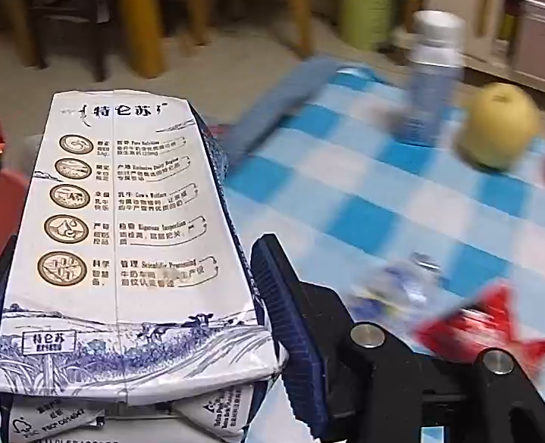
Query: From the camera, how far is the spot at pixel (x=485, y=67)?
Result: The estimated depth of the spot at pixel (x=485, y=67) from the camera is 1.30 meters.
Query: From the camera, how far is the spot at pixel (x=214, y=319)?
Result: The estimated depth of the spot at pixel (x=214, y=319) from the camera is 0.10 meters.
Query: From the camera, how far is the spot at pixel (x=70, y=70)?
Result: The estimated depth of the spot at pixel (x=70, y=70) from the camera is 1.51 meters.
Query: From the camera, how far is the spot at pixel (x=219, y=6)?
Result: The estimated depth of the spot at pixel (x=219, y=6) from the camera is 1.77 meters.
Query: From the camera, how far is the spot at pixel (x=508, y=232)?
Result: The estimated depth of the spot at pixel (x=508, y=232) from the camera is 0.40 meters.
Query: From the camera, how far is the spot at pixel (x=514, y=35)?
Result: The estimated depth of the spot at pixel (x=514, y=35) from the camera is 1.22 meters.
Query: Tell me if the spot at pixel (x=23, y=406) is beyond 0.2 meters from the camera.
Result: No
